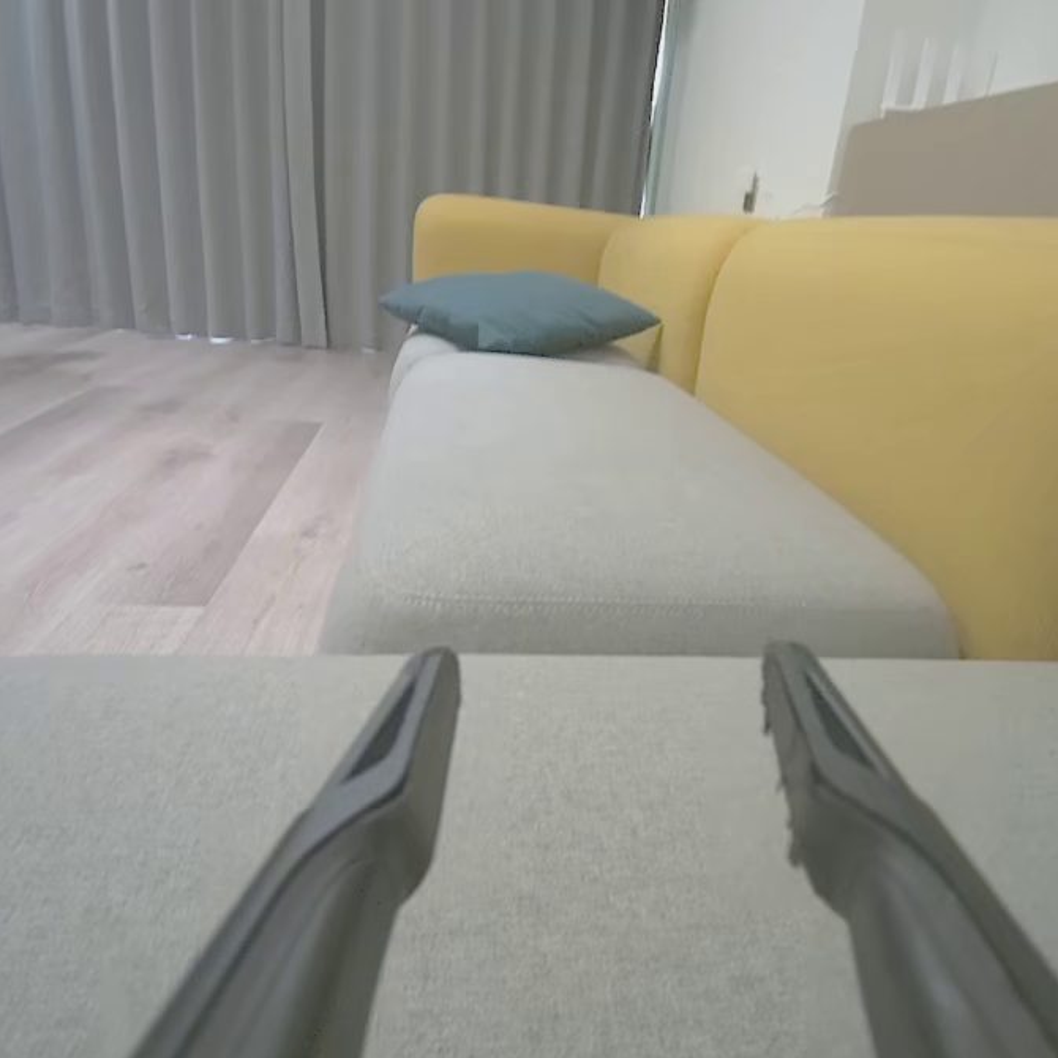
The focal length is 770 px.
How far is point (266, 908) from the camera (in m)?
0.067
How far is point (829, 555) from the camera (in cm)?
72.3
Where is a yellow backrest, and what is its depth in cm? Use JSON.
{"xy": [1047, 427], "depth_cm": 66.2}
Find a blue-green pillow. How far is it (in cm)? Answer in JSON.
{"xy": [517, 310], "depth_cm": 162.0}
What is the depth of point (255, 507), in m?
1.612
